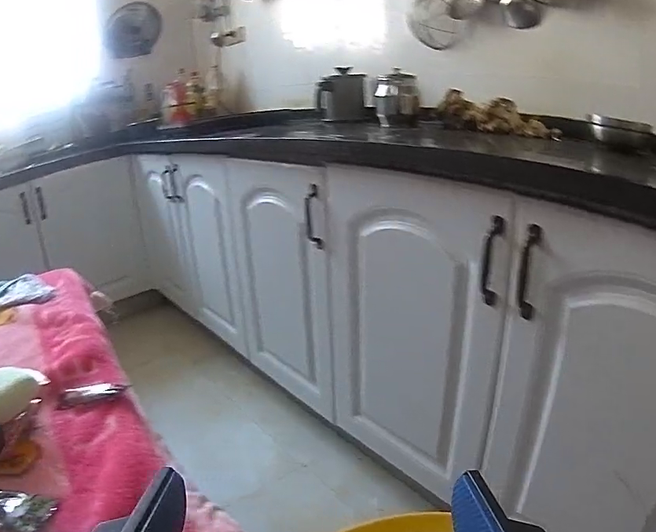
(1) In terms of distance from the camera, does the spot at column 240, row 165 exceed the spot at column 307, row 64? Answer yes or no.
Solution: no
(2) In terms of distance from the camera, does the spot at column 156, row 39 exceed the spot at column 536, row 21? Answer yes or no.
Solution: yes
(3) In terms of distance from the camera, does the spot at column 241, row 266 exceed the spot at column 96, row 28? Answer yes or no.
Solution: no
